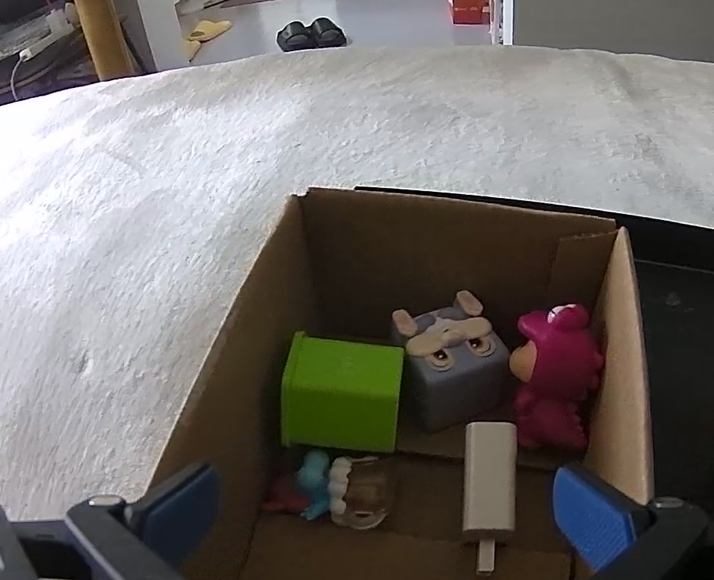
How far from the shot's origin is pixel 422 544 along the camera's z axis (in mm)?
225

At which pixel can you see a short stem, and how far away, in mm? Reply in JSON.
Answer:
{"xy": [486, 556], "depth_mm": 203}

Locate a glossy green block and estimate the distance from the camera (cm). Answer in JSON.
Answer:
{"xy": [342, 391], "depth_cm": 22.9}

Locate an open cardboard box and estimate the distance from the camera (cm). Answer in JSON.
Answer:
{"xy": [625, 361], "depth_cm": 19.0}

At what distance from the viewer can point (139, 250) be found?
0.43 metres

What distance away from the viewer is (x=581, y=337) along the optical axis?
8.92 inches

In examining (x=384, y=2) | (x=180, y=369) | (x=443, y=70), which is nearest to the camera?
(x=180, y=369)

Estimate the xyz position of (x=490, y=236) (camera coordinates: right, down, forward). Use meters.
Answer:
(0.060, -0.025, 0.252)

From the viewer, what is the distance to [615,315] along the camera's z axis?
218mm

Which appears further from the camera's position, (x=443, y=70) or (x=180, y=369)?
(x=443, y=70)

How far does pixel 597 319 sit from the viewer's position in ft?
0.82

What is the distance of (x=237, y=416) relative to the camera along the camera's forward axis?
0.714 feet

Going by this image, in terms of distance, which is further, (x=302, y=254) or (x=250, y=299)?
(x=302, y=254)

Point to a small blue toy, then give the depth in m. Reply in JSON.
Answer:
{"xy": [312, 483], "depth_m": 0.231}

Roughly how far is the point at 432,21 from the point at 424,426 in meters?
2.22

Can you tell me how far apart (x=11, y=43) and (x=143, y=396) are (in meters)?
1.48

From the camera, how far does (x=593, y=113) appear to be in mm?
529

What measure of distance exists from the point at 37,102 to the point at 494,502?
919 millimetres

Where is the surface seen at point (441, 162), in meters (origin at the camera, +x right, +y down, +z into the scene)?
(0.072, -0.111, 0.482)

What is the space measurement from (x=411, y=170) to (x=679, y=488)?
333 millimetres

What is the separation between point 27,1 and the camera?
1.29 meters
